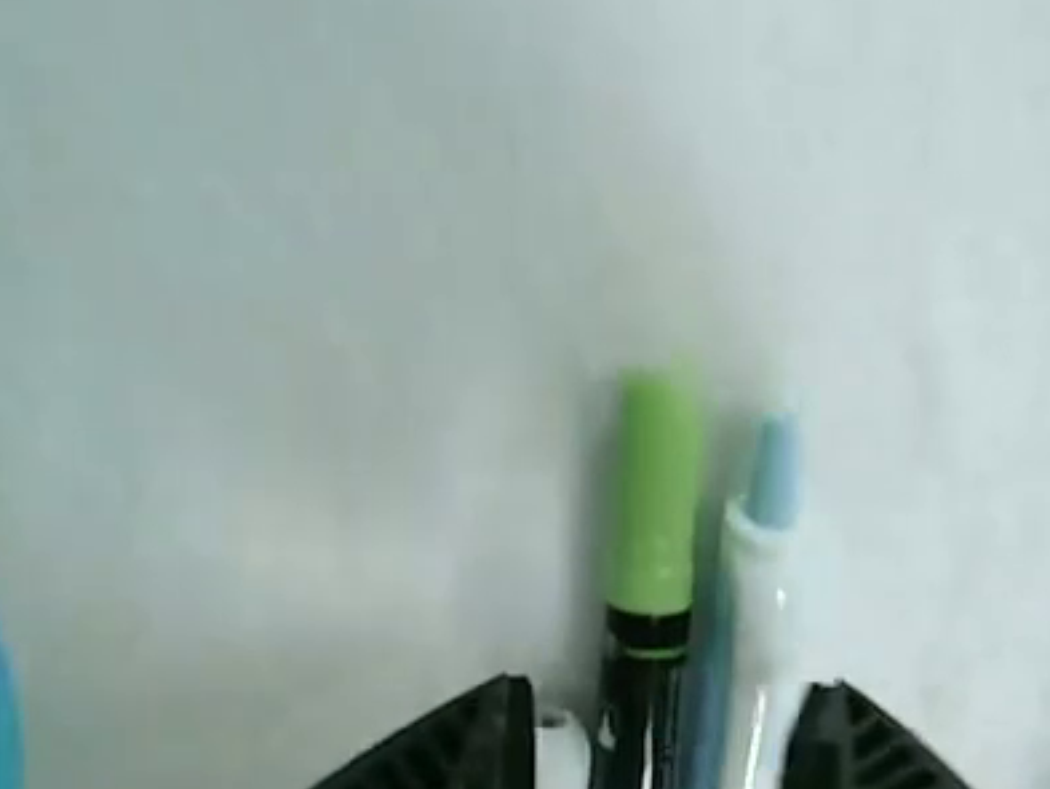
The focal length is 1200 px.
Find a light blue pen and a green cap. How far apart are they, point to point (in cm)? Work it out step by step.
Light blue pen: pixel (749, 691), depth ≈ 15.7 cm
Green cap: pixel (658, 456), depth ≈ 14.7 cm
Offset in the image plane ≈ 3.2 cm
Depth offset = 15.7 - 14.7 = 1.0 cm
Distance = √(offset in the image plane² + depth offset²) = √(3.2² + 1.0²) = 3.4 cm
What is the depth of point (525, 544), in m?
0.158
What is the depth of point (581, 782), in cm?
15.7
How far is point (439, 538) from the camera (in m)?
0.158
